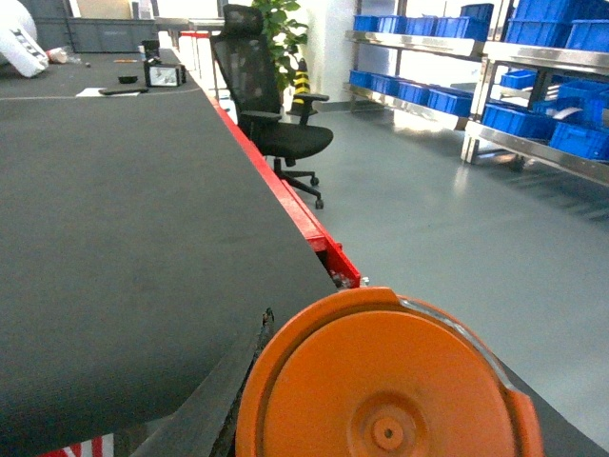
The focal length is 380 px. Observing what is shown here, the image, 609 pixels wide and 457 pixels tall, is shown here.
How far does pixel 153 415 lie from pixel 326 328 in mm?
391

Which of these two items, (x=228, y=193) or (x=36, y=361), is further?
(x=228, y=193)

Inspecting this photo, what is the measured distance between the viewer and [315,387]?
65 mm

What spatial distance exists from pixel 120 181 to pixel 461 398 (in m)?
0.795

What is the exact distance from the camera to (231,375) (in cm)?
6.7

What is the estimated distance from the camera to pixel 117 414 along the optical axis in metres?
0.364

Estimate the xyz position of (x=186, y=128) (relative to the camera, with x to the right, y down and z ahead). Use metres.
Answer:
(-0.345, -0.303, 1.056)

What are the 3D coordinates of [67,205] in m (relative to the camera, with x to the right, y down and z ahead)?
(-0.412, -0.054, 0.641)

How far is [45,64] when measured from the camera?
1.784 meters

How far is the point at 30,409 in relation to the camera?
334mm

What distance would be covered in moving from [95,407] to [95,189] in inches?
18.43

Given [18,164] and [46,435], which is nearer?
[46,435]

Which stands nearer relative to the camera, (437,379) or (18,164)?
(437,379)

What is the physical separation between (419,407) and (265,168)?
30.99 inches

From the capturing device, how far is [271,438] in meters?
0.065

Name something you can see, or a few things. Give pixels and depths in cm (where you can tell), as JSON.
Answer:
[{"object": "black office chair", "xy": [271, 106]}, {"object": "round orange cap", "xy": [381, 382], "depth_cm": 6.5}]

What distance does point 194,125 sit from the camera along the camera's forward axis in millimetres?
1086

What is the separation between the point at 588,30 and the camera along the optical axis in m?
2.127
